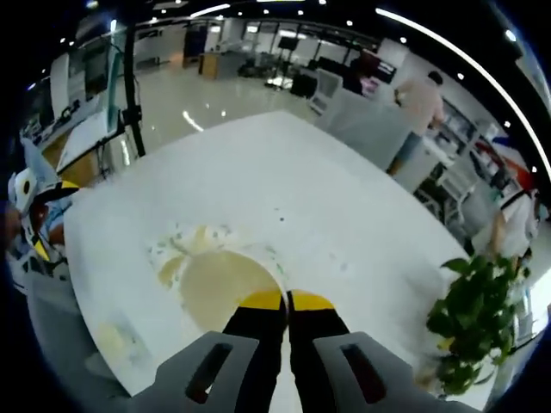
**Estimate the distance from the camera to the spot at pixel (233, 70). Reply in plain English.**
Around 391.9 centimetres.

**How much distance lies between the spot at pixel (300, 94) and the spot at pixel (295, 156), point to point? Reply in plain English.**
They're about 401.6 centimetres apart.

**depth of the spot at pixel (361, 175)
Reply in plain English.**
The depth is 71.3 centimetres.

